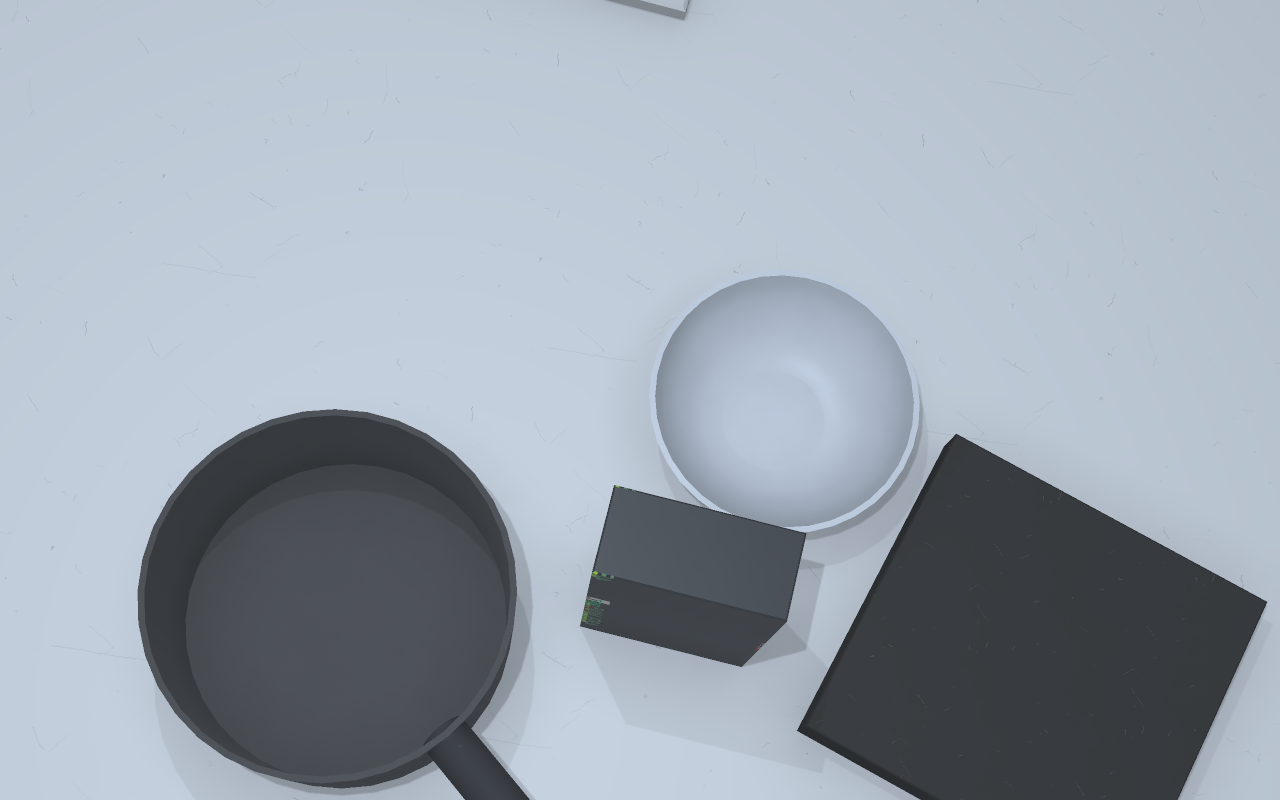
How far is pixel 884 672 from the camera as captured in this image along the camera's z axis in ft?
2.971

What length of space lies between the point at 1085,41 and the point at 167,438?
0.545 m

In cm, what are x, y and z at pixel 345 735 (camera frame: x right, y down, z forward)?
(-14.5, 16.5, 90.8)

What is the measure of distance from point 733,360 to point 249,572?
270 mm

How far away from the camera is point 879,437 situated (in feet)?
3.105

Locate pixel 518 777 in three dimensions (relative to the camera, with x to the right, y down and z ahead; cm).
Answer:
(-6.0, 18.6, 91.2)

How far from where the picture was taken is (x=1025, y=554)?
0.925 meters

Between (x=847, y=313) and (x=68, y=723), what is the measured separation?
439 millimetres

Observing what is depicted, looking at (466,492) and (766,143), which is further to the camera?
(766,143)

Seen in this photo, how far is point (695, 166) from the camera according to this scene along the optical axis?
100.0 centimetres

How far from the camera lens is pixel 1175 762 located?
2.963 feet

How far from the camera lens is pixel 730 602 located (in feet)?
2.534

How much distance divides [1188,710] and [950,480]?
161 mm

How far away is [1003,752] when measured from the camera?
2.950ft

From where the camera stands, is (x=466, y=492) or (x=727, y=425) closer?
(x=466, y=492)

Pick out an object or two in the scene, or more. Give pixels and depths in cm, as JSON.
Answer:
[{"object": "pot", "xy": [333, 604], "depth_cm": 92.4}]

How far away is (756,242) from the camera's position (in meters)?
0.991
